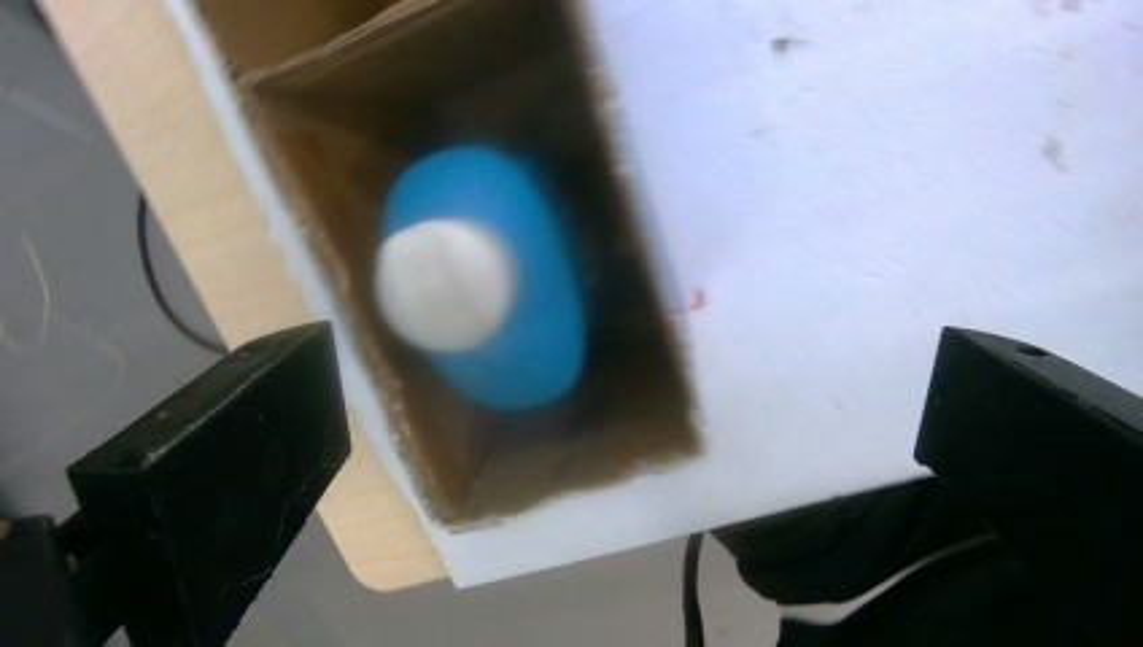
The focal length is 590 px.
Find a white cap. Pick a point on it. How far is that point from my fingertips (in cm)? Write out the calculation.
Where the fingertips would meet: at (624, 334), depth ≈ 11.2 cm
White cap: at (446, 268), depth ≈ 14.7 cm
Ahead = object depth − fingertip depth = 14.7 − 11.2 = 3.5 cm
Right of the fingertips ≈ -4.1 cm
Down from the fingertips ≈ -1.6 cm
Total distance = √(ahead² + right² + down²) = √(3.5² + (-4.1)² + (-1.6)²) = 5.6 cm
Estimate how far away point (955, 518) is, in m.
0.439
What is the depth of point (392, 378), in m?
0.193
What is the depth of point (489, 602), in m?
1.270
